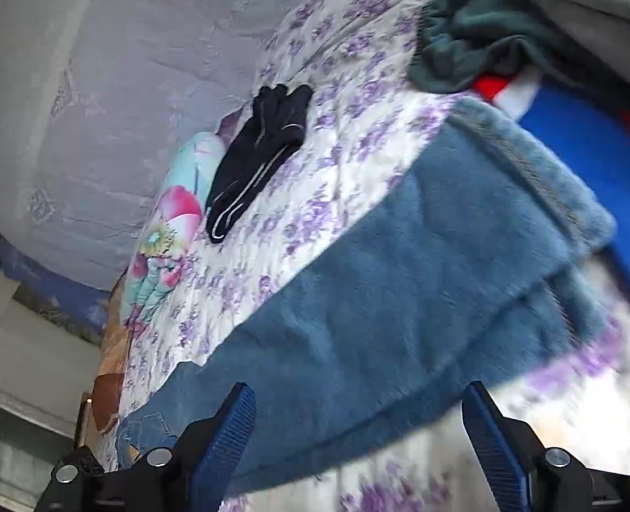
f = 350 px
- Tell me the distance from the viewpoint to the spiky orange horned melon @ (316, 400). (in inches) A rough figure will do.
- No spiky orange horned melon in view, so I can't say.
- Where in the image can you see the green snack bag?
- I can't see the green snack bag here.
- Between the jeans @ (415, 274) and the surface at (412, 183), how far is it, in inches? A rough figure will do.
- From the surface at (412, 183) to the jeans @ (415, 274) it is 2 inches.
